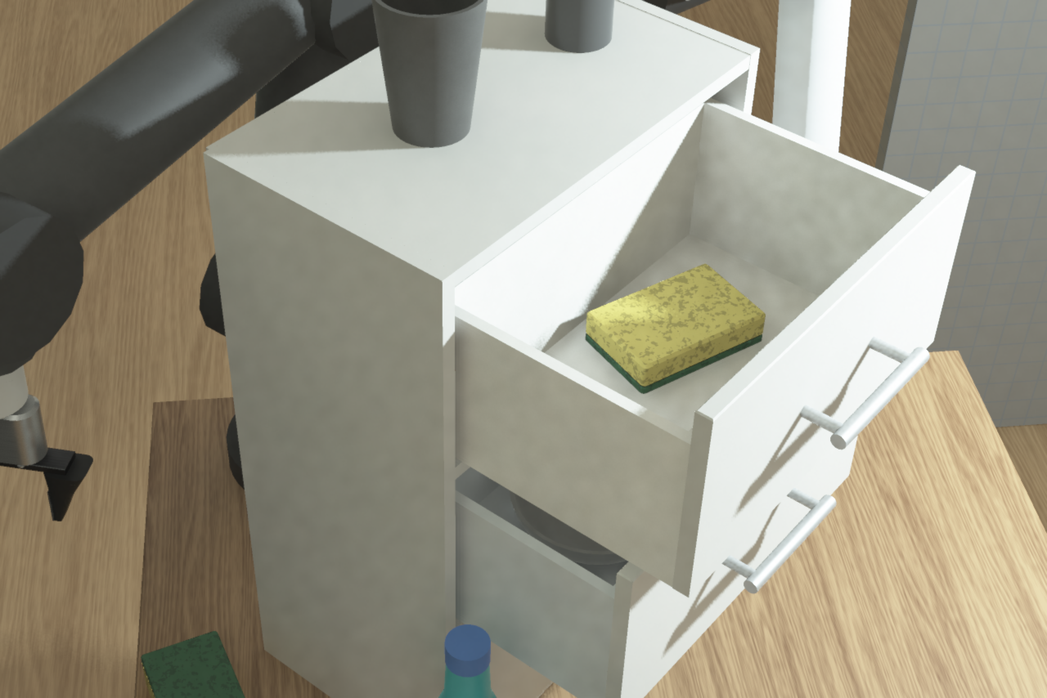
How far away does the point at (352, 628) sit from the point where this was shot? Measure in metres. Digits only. 1.24
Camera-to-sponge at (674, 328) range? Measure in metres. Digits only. 1.12
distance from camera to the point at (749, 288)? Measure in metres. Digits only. 1.20
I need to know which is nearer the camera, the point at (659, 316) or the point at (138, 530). point at (659, 316)
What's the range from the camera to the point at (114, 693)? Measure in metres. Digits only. 2.41
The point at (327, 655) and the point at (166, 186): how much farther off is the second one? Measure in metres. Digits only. 2.05
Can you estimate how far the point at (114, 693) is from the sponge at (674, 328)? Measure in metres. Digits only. 1.55
